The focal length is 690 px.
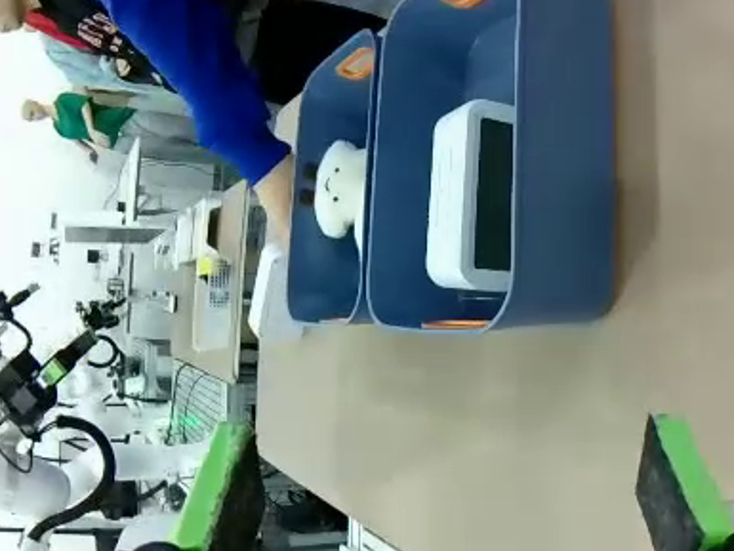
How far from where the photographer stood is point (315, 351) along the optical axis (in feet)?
3.070

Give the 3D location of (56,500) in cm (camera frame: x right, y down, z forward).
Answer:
(-47.5, 34.1, 94.3)

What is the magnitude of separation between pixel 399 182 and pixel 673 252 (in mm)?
251

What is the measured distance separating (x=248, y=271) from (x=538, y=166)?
1687mm

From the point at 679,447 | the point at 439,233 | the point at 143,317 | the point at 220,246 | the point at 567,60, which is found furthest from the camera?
the point at 143,317

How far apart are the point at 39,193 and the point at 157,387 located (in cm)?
137.9

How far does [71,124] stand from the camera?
11.747 ft

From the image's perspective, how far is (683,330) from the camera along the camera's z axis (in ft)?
1.258

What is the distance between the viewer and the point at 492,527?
0.539 metres

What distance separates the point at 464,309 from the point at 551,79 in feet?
0.780

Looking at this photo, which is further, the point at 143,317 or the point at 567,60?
the point at 143,317

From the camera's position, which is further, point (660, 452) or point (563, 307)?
point (563, 307)

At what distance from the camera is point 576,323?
47.2cm

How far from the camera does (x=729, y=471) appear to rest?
0.342 m

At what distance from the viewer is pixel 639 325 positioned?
0.417 metres

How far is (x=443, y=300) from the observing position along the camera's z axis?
23.19 inches

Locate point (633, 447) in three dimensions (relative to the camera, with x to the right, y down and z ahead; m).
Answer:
(0.170, 0.112, 0.412)

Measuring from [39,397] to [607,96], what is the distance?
81.9 cm

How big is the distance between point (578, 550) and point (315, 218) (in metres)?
0.463

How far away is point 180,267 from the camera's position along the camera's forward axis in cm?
284.0

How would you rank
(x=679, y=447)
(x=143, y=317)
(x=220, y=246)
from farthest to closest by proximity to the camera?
(x=143, y=317), (x=220, y=246), (x=679, y=447)

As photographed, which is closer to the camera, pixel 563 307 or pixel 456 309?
pixel 563 307

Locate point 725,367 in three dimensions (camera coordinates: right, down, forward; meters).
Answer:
(0.202, 0.054, 0.353)
